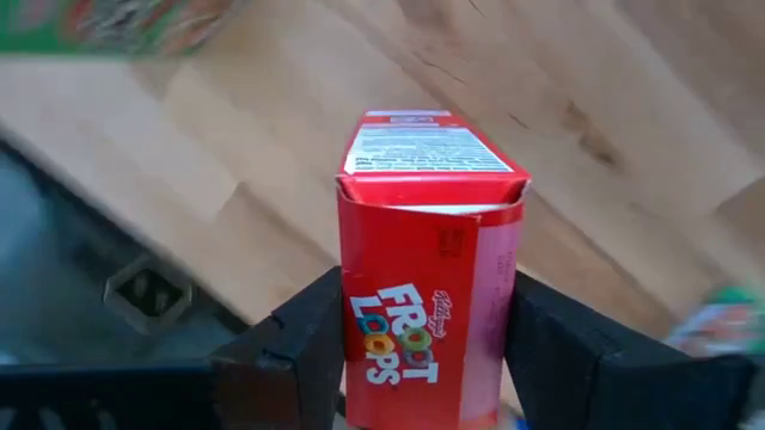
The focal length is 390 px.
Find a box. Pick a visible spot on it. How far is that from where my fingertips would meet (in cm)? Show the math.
Where the fingertips would meet: pixel (426, 281), depth ≈ 10.9 cm
Box: pixel (432, 189), depth ≈ 7.7 cm
Forward = object depth - fingertip depth = 7.7 - 10.9 = -3.2 cm
Right of the fingertips ≈ -0.2 cm
Down from the fingertips ≈ -2.4 cm
Distance = sqrt(forward^2 + right^2 + down^2) = sqrt((-3.2)^2 + (-0.2)^2 + (-2.4)^2) = 4.0 cm
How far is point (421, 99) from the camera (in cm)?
22.8
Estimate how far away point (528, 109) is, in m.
0.22
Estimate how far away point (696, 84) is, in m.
0.20
